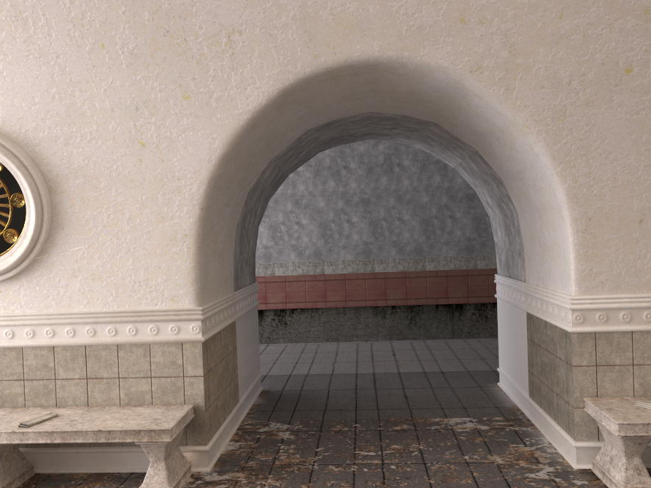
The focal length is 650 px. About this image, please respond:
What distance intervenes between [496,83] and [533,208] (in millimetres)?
1475

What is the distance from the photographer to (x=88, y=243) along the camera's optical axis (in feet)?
15.7

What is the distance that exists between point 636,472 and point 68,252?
418 centimetres

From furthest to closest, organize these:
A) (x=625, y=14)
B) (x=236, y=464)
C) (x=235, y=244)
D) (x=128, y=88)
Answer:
(x=235, y=244) > (x=236, y=464) > (x=128, y=88) > (x=625, y=14)

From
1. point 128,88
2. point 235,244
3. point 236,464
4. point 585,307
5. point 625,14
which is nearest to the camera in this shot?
point 625,14

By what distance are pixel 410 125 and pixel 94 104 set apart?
3.17 metres

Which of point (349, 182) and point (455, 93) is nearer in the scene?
point (455, 93)

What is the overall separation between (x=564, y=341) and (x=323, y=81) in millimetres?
2589

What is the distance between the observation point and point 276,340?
1311cm

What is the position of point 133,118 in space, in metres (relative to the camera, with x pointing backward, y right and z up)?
(-4.44, -1.33, 0.87)

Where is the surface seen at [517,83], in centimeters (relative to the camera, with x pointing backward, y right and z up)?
(-425, 125, 104)

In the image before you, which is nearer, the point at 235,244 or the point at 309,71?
the point at 309,71

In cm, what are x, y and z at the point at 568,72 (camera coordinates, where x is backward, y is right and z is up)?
(-421, 156, 110)

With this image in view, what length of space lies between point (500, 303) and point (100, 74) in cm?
473

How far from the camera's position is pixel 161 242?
4.75 meters

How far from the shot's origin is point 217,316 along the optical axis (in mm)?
5302

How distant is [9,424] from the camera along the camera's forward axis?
174 inches

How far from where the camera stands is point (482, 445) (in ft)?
17.1

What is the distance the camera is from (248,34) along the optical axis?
409cm

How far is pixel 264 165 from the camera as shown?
19.6ft

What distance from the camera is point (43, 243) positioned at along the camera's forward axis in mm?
4768

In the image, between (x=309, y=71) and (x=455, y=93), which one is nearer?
(x=309, y=71)

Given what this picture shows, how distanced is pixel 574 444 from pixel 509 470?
0.49 metres
